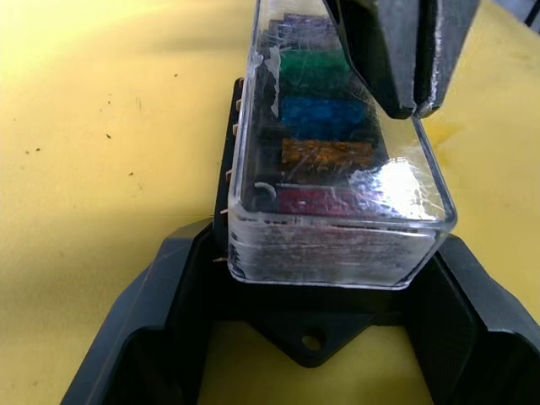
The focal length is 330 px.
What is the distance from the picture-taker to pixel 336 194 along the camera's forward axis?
2.41 inches

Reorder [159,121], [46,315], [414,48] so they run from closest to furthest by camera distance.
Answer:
[414,48] → [46,315] → [159,121]

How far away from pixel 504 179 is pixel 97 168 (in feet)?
0.46

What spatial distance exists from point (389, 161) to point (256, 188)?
0.03 m

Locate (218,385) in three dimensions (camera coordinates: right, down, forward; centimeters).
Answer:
(-1.2, 4.2, 7.6)

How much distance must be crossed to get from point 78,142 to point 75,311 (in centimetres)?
6.9

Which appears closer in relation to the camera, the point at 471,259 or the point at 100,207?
the point at 471,259

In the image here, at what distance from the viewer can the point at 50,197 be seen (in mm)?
108

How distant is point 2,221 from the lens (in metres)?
0.10

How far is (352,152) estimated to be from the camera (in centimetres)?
6.8

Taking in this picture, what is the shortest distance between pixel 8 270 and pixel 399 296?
0.339 ft

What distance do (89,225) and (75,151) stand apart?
0.04 metres

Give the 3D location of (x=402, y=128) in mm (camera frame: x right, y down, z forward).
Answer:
(27, -15, 69)

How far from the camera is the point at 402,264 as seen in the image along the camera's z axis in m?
0.07

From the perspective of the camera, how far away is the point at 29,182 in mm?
112

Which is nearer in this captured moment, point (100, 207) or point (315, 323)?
point (315, 323)

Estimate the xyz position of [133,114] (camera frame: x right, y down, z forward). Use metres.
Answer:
(-0.057, -0.035, 0.136)

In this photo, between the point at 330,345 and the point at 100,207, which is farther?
the point at 100,207

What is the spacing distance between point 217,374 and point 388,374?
1.59 inches

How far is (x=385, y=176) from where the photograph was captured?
0.07 metres

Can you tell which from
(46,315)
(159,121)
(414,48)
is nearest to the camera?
(414,48)

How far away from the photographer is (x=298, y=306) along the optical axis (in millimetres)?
74

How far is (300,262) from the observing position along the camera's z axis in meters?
0.06
